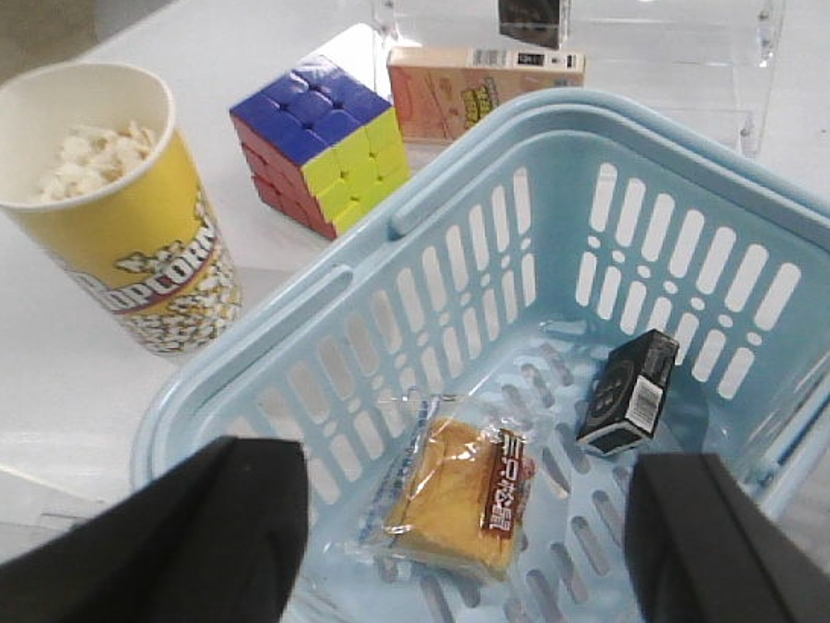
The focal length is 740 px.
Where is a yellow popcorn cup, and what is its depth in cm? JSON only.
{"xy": [137, 240], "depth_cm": 44.1}
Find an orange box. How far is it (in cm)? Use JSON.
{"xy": [444, 85], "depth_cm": 59.3}
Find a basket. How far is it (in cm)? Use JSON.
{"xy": [579, 222], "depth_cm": 46.7}
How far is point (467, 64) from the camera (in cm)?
57.6
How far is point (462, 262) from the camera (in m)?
0.427
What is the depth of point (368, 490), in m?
0.475
